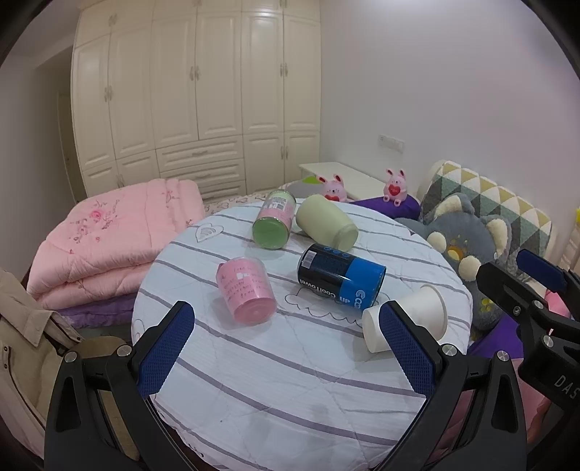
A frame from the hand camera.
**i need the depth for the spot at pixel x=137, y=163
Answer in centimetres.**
153.1

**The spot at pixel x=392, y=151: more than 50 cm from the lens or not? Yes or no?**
Yes.

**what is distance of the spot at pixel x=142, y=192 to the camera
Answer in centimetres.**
111.5

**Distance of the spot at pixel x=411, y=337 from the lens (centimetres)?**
7.2

